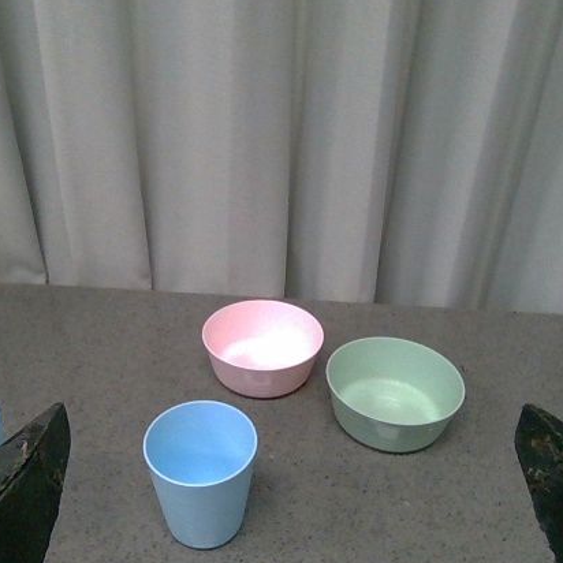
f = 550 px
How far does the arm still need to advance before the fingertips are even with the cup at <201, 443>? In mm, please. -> 223mm.
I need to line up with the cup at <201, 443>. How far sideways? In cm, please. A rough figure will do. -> Left by 4cm.
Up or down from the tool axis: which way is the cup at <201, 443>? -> Down.
